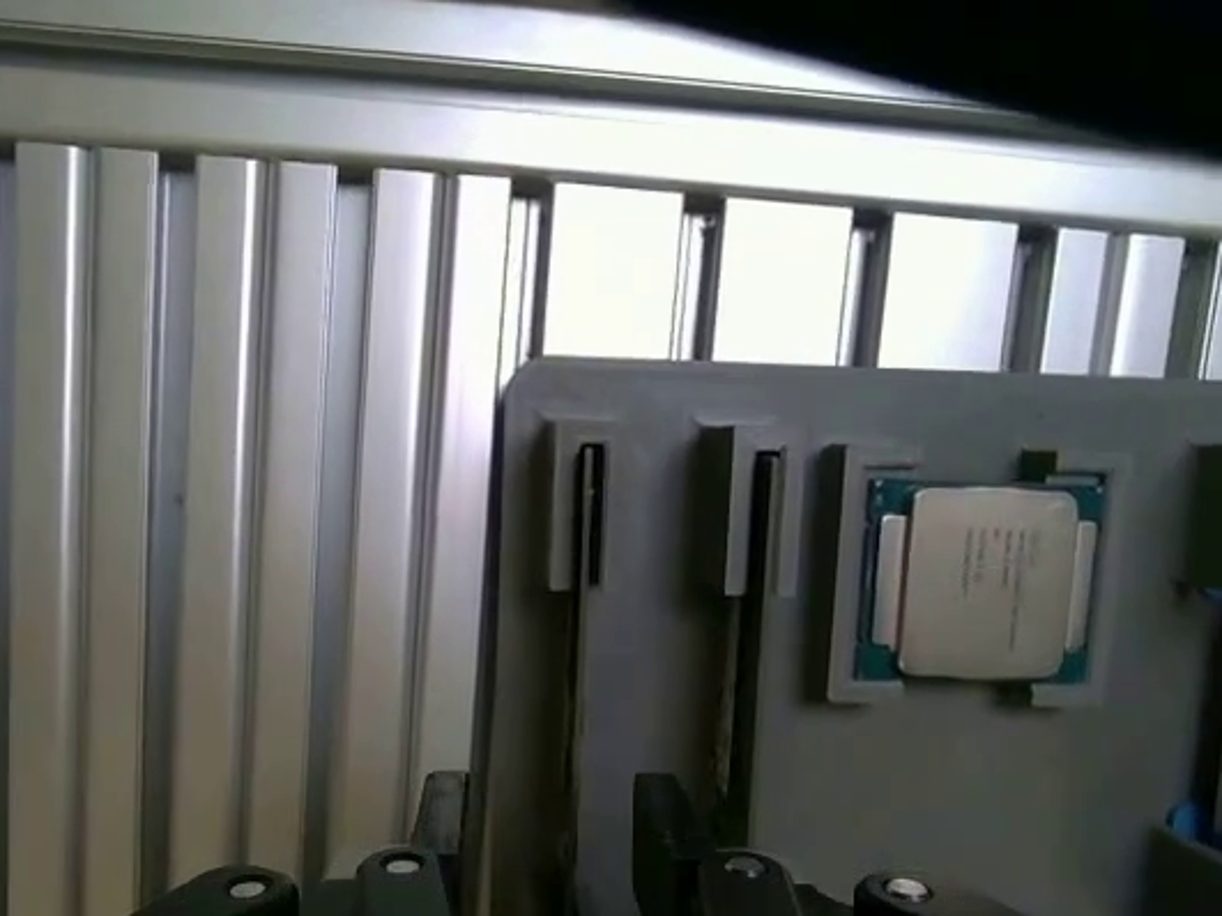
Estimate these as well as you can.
Q: Does hugging the right side of the frame give more or less clearance from the grey moulded holder located at (946, 806) than hugging the left side?
A: less
Q: Suppose a robot must pull the grey moulded holder located at (946, 806), not push it, so it lines up with the image centre. Which side of the grey moulded holder located at (946, 806) should the gripper hold, right or left?
A: left
